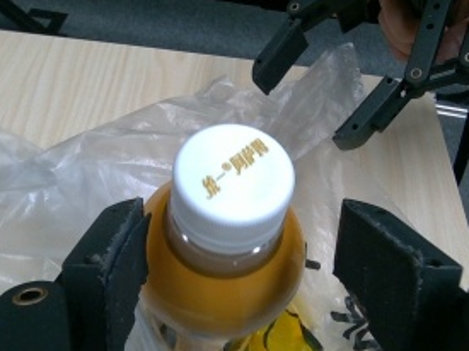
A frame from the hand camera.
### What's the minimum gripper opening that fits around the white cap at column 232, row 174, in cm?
That'd be about 2.7 cm.

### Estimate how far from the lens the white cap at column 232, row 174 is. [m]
The white cap at column 232, row 174 sits about 0.088 m away.

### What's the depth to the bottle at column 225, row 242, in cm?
Close to 8.1 cm.

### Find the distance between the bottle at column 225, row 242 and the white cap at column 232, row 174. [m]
I get 0.017 m.

